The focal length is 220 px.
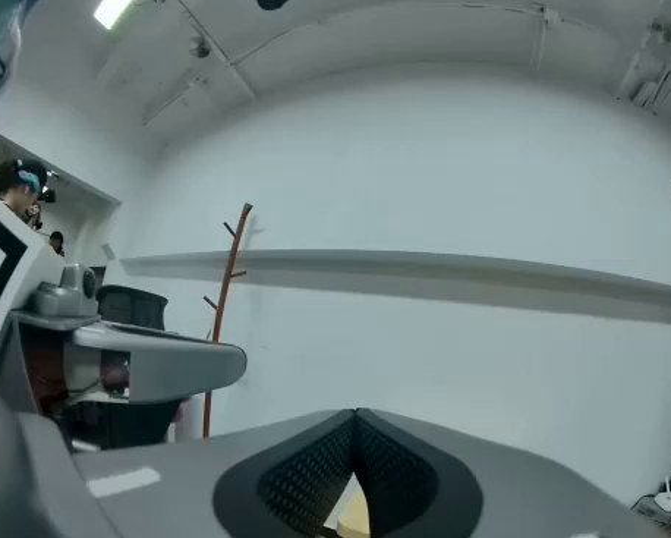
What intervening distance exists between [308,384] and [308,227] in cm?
75.5

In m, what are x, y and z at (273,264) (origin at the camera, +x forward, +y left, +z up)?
(1.284, 0.364, 0.030)

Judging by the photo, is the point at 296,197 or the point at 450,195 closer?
the point at 450,195

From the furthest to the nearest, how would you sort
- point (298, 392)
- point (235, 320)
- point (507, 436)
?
1. point (235, 320)
2. point (298, 392)
3. point (507, 436)

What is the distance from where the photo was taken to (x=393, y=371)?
33.35 inches

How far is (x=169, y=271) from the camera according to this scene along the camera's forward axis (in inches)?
68.13

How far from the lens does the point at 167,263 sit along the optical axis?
1784mm

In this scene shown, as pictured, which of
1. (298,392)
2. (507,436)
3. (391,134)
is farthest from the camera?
(391,134)

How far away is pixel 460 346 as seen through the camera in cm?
78.5

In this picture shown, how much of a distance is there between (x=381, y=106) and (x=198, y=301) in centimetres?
177.8

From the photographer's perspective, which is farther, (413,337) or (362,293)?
(362,293)

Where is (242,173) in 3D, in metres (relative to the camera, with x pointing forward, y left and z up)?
(1.492, 0.658, 0.681)

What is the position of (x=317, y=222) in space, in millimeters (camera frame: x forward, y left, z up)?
(1072, 89, 227)

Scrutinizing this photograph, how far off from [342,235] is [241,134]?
1.565m

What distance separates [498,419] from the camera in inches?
24.36

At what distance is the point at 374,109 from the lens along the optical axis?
50.09 inches

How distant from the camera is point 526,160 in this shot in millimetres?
803

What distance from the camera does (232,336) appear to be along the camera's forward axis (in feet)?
4.010

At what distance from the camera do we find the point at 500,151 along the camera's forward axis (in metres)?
0.867

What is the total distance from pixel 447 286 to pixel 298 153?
1172 millimetres

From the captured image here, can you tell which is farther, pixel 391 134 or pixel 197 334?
pixel 197 334

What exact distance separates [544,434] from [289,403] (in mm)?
1175

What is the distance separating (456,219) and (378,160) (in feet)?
1.678
